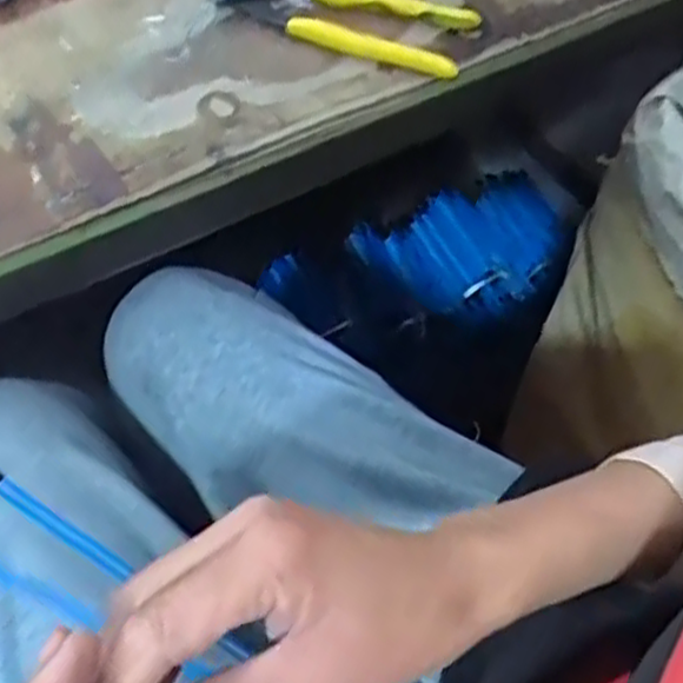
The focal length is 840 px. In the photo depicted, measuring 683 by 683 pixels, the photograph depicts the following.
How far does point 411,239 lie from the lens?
1.194 m

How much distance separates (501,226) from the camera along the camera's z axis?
3.858 ft

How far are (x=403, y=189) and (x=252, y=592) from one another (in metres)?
0.970

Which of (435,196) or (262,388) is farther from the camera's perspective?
(435,196)

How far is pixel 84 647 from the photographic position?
23.9 centimetres

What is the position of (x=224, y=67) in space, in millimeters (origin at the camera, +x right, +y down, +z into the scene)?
(-70, -164, 502)

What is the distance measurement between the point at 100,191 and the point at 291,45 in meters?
0.149

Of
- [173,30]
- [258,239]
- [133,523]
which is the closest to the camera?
[133,523]

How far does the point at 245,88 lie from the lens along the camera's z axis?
0.487 metres

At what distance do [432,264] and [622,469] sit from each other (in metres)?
0.848

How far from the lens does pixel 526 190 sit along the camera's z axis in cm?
117.7

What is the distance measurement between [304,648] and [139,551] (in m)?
0.207

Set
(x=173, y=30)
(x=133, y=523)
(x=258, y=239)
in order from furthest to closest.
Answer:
(x=258, y=239) → (x=173, y=30) → (x=133, y=523)

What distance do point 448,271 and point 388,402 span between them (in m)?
0.708

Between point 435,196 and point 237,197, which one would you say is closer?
point 237,197

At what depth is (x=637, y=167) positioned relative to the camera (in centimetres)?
54.5

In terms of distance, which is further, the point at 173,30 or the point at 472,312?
the point at 472,312

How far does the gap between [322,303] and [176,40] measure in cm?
69.8

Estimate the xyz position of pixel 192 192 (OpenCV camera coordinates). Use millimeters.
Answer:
(-82, -82, 464)

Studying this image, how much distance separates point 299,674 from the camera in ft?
0.854

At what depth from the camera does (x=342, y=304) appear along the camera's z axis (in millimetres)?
1203

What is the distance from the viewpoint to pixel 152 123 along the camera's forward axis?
1.586 feet

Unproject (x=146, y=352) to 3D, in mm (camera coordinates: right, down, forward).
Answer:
(-116, 7, 501)
